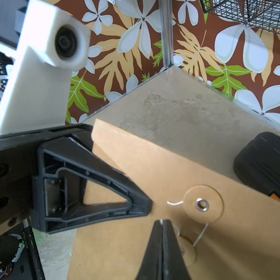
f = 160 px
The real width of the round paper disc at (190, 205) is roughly 0.025 m.
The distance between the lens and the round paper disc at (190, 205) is 0.099 m.
